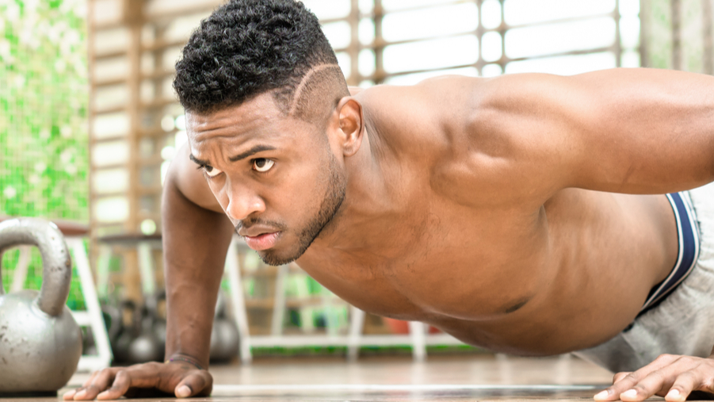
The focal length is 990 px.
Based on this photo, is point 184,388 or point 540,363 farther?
point 540,363

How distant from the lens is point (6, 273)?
4.00 m

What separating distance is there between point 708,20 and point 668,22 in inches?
8.8

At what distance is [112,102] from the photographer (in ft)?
20.6

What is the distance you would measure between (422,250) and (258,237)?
26 cm

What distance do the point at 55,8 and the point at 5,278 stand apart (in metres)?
1.20

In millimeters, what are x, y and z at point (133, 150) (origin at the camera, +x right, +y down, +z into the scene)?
(-1392, -316, 6160)

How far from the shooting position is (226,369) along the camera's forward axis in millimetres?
3546

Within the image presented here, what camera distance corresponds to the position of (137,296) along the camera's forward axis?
595 cm

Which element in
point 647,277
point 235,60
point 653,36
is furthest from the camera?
point 653,36

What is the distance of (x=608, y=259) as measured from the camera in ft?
4.67

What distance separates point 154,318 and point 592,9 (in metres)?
3.18

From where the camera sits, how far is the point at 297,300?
589cm

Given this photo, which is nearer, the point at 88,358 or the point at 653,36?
the point at 88,358

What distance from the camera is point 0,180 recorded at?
410cm

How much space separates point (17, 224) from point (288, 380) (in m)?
1.06

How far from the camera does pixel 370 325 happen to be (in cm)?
586

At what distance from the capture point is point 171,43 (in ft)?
20.1

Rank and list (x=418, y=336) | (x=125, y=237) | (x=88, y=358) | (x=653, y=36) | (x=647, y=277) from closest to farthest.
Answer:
(x=647, y=277), (x=88, y=358), (x=125, y=237), (x=418, y=336), (x=653, y=36)

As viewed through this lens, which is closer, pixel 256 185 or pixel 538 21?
pixel 256 185

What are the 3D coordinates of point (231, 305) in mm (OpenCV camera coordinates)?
(-729, 605, 5746)

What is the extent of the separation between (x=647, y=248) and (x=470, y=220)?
40 cm

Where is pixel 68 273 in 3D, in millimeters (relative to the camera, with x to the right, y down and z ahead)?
(-403, 101, 1386)
